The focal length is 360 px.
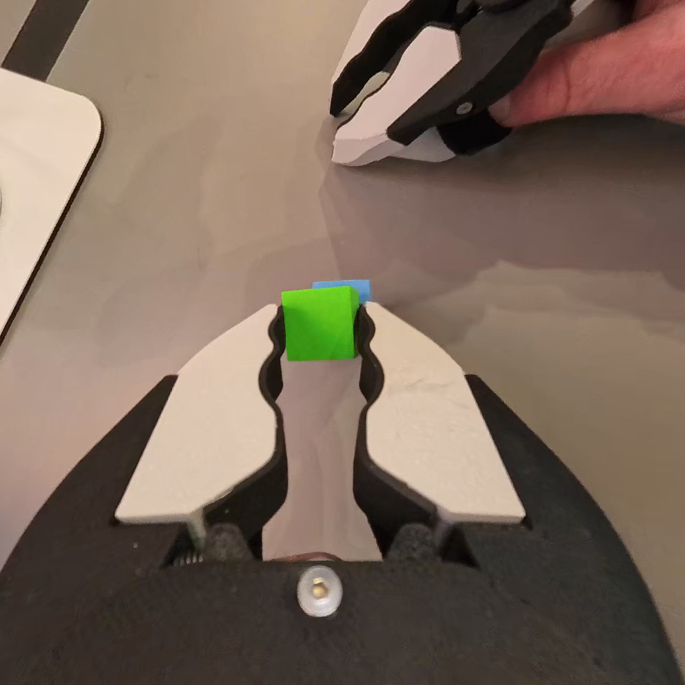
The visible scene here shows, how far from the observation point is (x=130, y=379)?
0.219 metres

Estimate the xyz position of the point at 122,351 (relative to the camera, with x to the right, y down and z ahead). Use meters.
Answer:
(-0.140, 0.005, 0.222)

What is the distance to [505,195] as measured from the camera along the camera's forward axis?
0.667 feet

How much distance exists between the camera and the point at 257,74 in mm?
232

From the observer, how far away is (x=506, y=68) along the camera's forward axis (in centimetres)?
12.7

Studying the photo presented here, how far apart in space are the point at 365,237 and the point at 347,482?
5.39 inches

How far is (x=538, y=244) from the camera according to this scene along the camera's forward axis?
7.79 inches

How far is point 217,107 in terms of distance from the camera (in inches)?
9.19

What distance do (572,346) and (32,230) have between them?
0.340 meters

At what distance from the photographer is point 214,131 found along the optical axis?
0.760 feet

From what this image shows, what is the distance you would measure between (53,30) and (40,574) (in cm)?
38.2

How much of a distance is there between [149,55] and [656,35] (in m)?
0.286

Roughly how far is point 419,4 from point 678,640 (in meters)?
0.299

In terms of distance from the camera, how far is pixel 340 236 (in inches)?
8.37

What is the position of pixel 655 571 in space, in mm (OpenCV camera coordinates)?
(141, 104, 174)

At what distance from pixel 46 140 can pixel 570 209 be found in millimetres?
341

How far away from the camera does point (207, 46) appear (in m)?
0.240

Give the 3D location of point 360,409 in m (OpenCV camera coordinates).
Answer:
(0.009, 0.037, 0.200)
